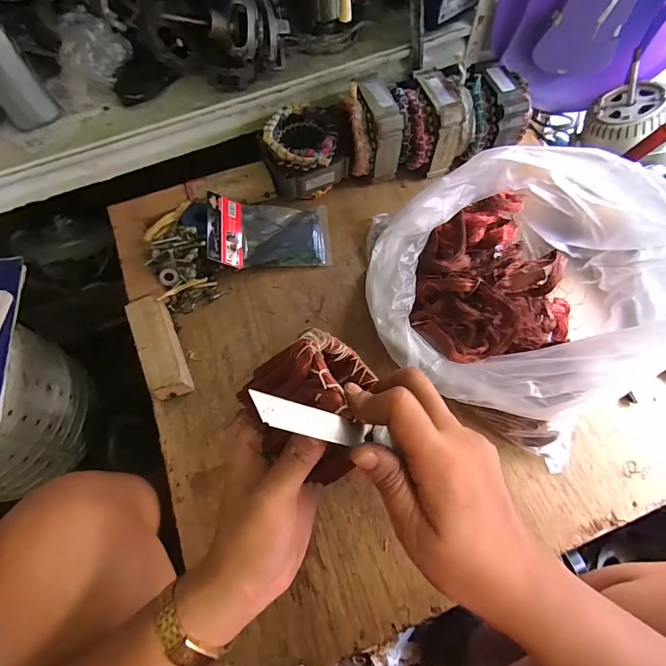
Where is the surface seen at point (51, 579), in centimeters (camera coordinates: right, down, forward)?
(-18.3, 16.0, 24.8)

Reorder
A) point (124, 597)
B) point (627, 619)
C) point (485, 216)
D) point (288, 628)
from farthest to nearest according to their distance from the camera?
point (485, 216) > point (288, 628) > point (124, 597) > point (627, 619)

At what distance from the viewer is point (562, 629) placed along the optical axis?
7.10 inches

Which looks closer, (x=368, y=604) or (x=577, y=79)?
(x=368, y=604)

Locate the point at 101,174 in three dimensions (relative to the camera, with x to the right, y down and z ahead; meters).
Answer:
(-0.311, -0.213, 0.511)

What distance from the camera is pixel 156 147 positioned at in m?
0.527

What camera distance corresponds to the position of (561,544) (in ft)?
1.242

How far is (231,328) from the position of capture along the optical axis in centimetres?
48.8

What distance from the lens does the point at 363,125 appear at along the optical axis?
0.491m

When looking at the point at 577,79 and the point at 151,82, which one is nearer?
the point at 151,82

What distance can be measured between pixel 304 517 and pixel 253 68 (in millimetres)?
551

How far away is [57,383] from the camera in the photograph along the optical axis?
0.610 m

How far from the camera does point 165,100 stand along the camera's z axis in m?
0.518

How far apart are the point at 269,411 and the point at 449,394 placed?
0.211 meters

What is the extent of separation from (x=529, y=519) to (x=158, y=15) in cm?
72.2

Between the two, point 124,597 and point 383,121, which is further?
point 383,121

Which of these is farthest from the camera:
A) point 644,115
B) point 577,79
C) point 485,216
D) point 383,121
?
point 577,79

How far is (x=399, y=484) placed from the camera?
0.645ft

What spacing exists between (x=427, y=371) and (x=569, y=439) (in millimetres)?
182

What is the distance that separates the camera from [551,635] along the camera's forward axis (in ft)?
0.592

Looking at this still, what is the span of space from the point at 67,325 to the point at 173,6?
1.781 ft

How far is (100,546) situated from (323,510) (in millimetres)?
201

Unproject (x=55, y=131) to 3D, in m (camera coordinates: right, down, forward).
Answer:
(-0.367, -0.267, 0.503)
